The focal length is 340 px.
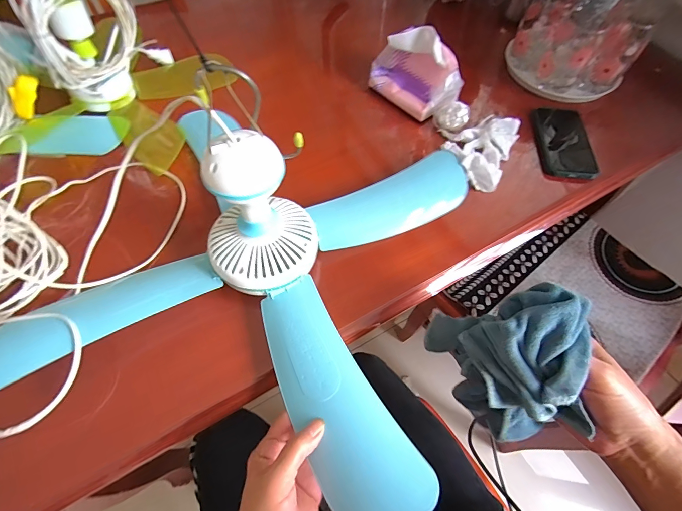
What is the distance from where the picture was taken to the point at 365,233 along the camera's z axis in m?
0.461

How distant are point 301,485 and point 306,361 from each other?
0.330ft

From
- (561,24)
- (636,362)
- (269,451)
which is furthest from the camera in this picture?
(636,362)

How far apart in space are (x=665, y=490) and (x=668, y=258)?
1069mm

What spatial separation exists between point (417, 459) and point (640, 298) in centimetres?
69.5

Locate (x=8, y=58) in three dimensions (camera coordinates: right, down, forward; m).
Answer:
(-0.426, -0.252, 0.435)

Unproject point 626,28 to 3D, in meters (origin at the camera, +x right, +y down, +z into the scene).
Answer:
(0.413, -0.329, 0.491)

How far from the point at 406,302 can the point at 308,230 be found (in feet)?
0.654

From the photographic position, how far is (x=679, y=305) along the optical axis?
66.8 cm

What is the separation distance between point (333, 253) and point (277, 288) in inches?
5.08

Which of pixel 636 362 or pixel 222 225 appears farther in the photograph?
pixel 636 362

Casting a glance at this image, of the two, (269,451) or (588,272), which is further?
(588,272)

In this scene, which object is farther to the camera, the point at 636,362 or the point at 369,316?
the point at 636,362

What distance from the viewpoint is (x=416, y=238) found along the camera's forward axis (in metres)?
0.472

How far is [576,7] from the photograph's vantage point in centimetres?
48.5

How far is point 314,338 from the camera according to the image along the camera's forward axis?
323 millimetres

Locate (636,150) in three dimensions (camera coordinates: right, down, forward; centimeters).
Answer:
(64.3, -22.9, 73.8)

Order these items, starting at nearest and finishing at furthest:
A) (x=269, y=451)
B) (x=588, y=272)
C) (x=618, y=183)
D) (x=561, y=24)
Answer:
(x=269, y=451)
(x=618, y=183)
(x=561, y=24)
(x=588, y=272)

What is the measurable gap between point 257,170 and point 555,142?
92.7 centimetres

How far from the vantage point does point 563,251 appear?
735mm

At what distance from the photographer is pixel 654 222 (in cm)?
95.6

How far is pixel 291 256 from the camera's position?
1.127 feet

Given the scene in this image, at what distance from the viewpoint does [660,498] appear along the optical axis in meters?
0.253
